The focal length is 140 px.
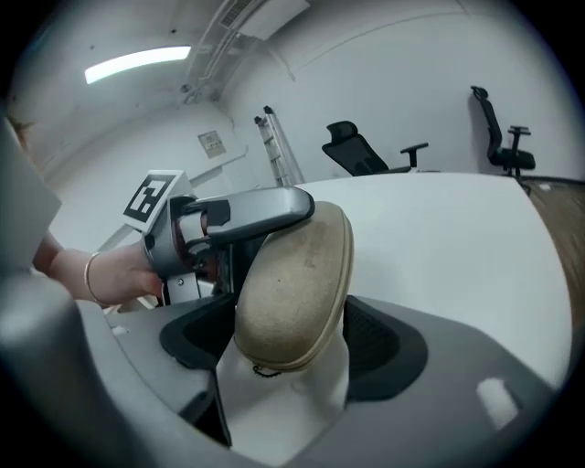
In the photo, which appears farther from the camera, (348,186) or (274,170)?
(274,170)

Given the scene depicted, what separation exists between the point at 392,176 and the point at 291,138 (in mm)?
2303

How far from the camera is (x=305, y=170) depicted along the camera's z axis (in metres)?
2.347

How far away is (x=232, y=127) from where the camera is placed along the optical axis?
2.581m

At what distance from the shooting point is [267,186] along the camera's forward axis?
3126 mm

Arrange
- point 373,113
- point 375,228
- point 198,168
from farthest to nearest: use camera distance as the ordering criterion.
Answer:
point 198,168, point 373,113, point 375,228

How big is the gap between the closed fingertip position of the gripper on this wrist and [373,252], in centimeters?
15.8

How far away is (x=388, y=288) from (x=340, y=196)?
283mm

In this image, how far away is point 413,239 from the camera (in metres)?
0.162

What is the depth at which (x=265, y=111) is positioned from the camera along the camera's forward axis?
1836 mm

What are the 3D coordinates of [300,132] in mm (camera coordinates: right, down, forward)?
(167, -1561, 1966)

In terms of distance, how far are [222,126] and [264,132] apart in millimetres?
1115

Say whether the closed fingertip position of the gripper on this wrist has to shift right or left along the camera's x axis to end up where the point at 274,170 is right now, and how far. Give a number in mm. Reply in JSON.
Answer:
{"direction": "left", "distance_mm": 284}

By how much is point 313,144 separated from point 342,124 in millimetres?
1147

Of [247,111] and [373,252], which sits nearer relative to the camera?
[373,252]

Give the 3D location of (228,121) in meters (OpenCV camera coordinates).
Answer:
(-1.395, -2.445, 2.488)

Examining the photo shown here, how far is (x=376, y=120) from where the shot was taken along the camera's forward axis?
1.289 meters

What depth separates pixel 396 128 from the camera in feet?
3.956

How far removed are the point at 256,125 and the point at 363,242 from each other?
3002 millimetres

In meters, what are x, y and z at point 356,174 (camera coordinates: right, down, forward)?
(0.493, -0.413, 0.933)

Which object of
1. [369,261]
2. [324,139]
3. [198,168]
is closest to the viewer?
[369,261]

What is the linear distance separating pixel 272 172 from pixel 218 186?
1.146 m

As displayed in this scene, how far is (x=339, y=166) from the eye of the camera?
1979 millimetres

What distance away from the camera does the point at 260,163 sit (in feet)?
9.215

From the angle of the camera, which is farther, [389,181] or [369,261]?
[389,181]

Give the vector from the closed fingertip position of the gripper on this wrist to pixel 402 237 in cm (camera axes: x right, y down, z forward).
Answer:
(18.0, -4.1, 7.0)
